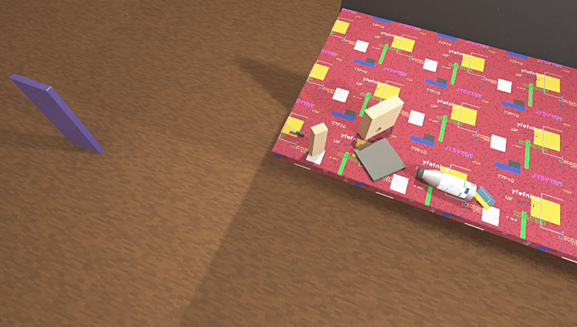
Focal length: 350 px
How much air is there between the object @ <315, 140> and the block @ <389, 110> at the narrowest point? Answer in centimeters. 12.4 centimeters
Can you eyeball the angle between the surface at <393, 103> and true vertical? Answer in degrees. 89°
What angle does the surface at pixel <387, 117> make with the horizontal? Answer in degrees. 90°
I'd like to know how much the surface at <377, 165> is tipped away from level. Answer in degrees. 0°
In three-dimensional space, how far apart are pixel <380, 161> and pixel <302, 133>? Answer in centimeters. 23.1 centimeters
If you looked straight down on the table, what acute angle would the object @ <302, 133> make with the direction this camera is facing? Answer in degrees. 72°
